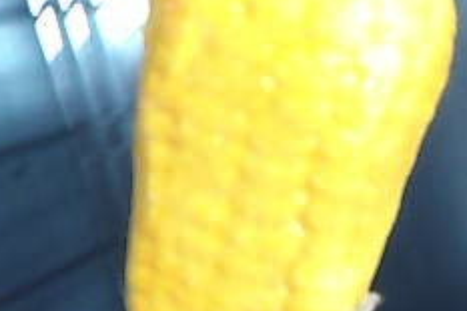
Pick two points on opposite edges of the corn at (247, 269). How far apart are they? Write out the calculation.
Actual size ≈ 3.2 cm
Edge pixels: (128, 256), (369, 283)
Size in pixels = sqrt((369 - 128)^2 + (283 - 256)^2) = 243 px
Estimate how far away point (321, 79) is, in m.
0.102
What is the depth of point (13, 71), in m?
0.253
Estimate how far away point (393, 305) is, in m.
0.335
